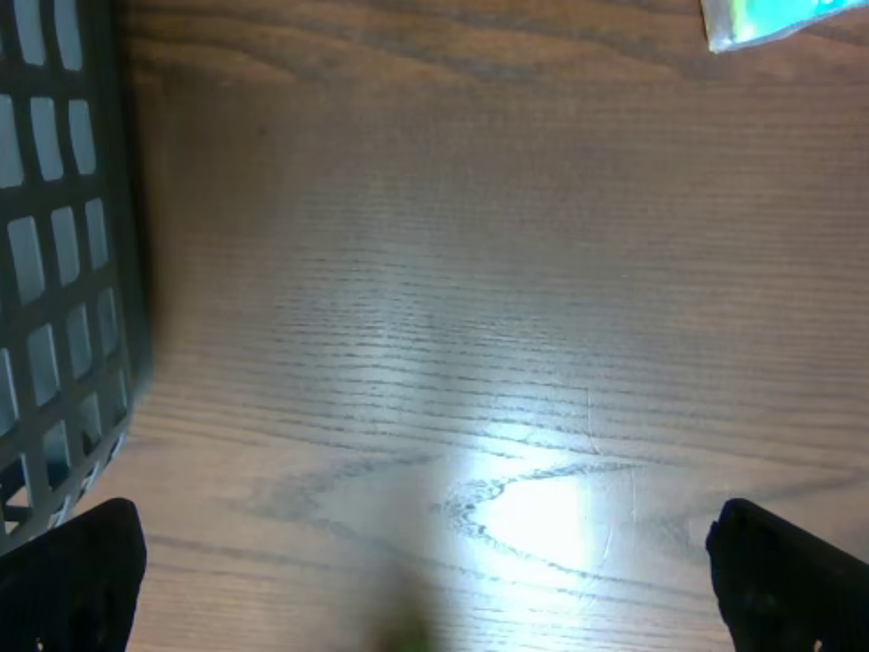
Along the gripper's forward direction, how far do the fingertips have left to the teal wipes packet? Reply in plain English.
About 16.3 cm along the axis.

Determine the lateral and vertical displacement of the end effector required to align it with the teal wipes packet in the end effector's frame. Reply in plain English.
Roughly 11.1 cm to the right and 7.5 cm up.

